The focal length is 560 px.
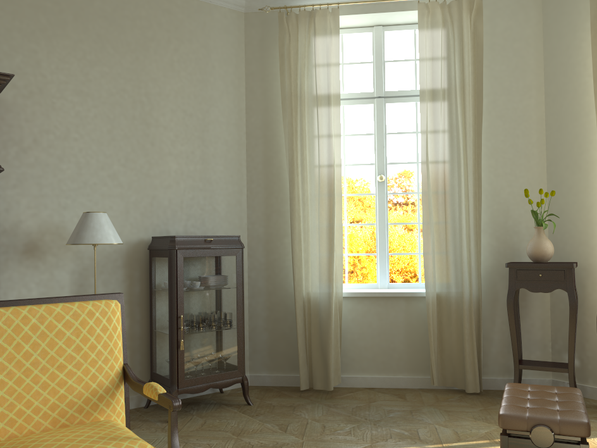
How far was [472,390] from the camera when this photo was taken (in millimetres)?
4707

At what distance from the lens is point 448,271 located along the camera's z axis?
15.8 feet

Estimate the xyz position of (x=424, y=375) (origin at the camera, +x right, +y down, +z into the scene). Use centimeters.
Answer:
(113, 135, 497)

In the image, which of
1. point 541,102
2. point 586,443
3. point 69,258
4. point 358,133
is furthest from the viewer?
point 358,133

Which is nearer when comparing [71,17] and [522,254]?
[71,17]

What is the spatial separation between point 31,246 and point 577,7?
4.75 meters

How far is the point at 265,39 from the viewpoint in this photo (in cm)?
528

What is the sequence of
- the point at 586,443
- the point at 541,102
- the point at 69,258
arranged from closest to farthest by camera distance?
the point at 586,443 < the point at 69,258 < the point at 541,102

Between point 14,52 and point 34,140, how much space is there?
2.11 ft

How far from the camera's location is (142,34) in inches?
186

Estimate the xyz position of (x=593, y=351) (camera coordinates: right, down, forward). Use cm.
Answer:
(241, 104, 453)

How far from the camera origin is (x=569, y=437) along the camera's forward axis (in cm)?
231

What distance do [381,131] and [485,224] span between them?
1.31 m

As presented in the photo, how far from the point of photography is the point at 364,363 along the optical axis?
505cm

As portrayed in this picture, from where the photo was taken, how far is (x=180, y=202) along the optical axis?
15.9 feet

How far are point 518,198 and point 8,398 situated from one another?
4173 millimetres

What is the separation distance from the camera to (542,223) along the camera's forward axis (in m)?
4.45

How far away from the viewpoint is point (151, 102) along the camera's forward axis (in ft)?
15.6

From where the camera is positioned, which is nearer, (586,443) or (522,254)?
(586,443)

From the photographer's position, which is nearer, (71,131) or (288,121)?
(71,131)

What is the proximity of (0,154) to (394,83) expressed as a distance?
11.3ft

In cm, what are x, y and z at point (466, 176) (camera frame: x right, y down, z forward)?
(145, -41, 481)

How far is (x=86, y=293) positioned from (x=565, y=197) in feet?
13.1
